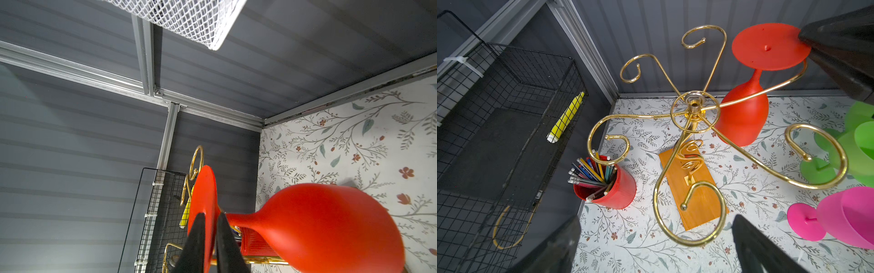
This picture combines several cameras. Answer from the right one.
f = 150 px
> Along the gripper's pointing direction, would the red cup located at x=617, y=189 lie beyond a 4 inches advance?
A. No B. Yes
B. Yes
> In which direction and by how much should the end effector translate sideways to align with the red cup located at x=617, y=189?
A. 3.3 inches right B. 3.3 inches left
B. 3.3 inches left
